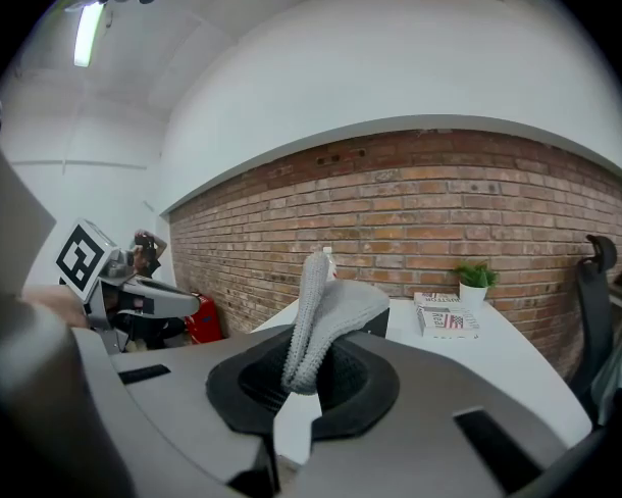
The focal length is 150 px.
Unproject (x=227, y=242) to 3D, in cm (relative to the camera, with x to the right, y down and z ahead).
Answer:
(-61.2, -4.9, 105.0)

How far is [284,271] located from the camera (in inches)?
32.73

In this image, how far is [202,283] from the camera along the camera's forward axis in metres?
1.333

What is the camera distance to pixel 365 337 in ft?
0.253

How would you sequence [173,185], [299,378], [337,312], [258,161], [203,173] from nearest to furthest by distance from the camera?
[299,378], [337,312], [258,161], [203,173], [173,185]

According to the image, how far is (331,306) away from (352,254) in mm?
585

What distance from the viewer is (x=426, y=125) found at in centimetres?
39.9

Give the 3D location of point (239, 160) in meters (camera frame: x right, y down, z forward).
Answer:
(-0.390, -0.482, 0.725)

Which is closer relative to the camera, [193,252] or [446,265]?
[446,265]

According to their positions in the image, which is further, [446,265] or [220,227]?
[220,227]

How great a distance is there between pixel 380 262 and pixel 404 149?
0.481 meters

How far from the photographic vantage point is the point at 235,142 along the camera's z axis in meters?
0.730

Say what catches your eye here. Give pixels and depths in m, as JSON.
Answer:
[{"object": "grey cloth", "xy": [331, 311], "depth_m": 0.093}]

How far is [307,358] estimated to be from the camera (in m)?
0.071

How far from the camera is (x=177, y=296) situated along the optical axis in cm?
15.8

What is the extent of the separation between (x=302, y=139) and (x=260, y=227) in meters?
0.530

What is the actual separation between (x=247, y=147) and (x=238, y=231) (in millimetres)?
533

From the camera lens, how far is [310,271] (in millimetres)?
121
